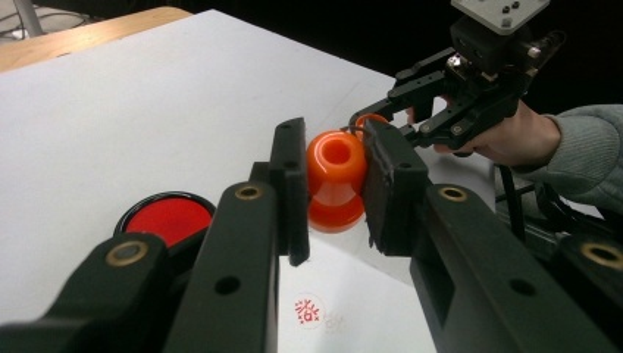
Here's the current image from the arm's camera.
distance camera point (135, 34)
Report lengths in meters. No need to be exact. It's about 0.43 meters away.
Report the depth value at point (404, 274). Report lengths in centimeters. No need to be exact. It's about 24 centimeters away.
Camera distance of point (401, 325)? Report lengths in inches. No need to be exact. 8 inches.
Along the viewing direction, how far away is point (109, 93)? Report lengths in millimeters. I'd estimate 326 millimeters.
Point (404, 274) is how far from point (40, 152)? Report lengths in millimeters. 303 millimeters
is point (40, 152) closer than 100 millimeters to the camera No
